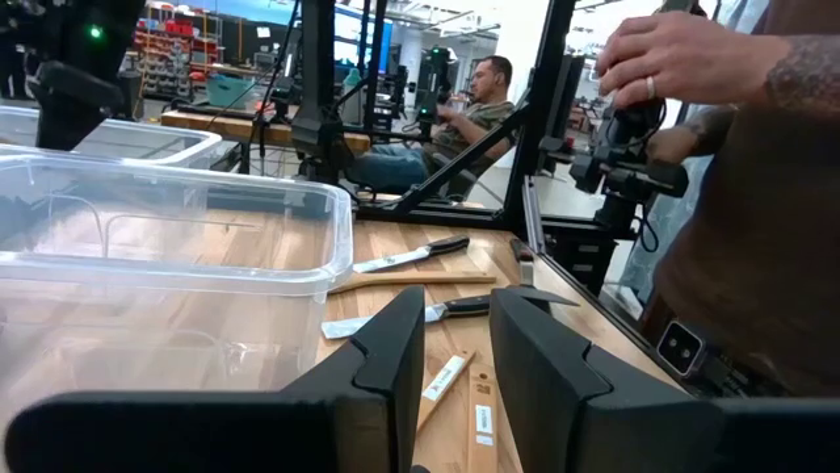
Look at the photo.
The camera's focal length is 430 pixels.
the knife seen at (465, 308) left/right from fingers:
3.9 cm right.
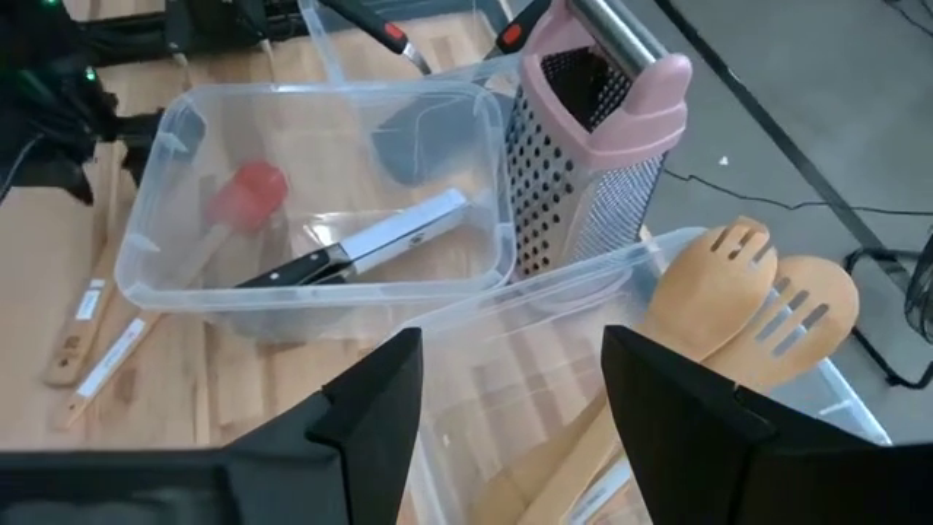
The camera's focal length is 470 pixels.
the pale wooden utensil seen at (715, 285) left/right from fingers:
14.3 cm right.
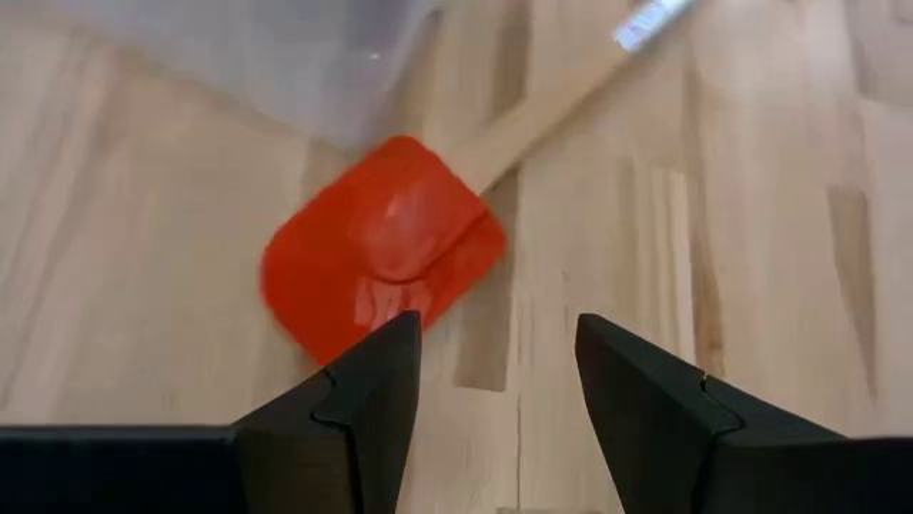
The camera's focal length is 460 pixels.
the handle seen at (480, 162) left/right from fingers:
0.2 cm left.
